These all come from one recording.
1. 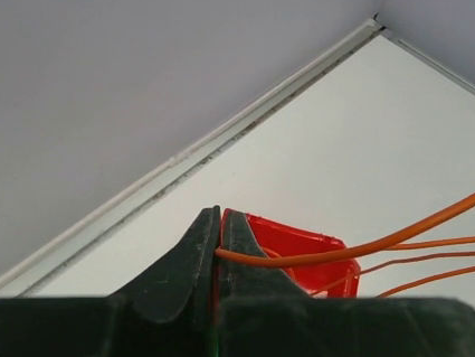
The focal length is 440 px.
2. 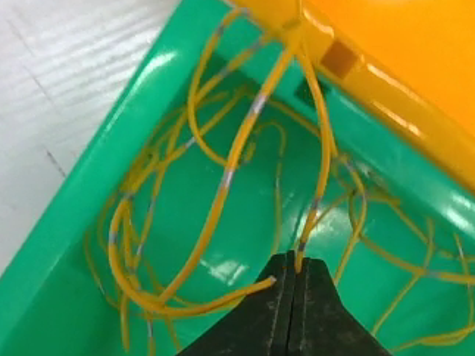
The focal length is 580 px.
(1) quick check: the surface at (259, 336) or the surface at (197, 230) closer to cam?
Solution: The surface at (259, 336).
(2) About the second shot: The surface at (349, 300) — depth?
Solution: About 23.0 cm.
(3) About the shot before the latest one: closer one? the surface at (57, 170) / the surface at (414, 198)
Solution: The surface at (57, 170).
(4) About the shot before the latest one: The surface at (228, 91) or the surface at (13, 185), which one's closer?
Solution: The surface at (13, 185).
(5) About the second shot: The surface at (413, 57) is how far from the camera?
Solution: About 20.7 cm.
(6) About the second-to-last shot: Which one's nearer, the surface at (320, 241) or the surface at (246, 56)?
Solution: The surface at (320, 241).
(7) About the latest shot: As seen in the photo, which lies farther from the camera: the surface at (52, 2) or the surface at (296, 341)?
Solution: The surface at (52, 2).
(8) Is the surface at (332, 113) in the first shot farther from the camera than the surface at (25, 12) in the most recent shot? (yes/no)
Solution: Yes.
